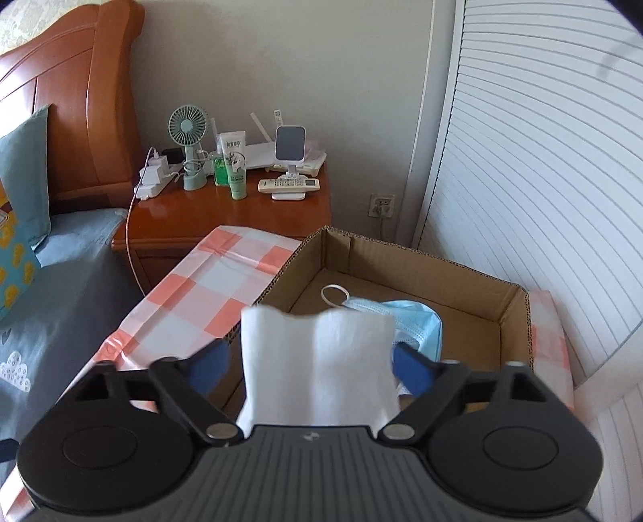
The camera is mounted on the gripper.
Need the closer of point <443, 480> and point <206, 405> to the camera.
A) point <206, 405> B) point <443, 480>
Answer: B
Of point <388, 360> and point <278, 241>, which lies nearer to the camera?
A) point <278, 241> B) point <388, 360>
Answer: B
distance from camera to point <413, 63>?
A) 29.6 cm B) 64.4 cm
Answer: B
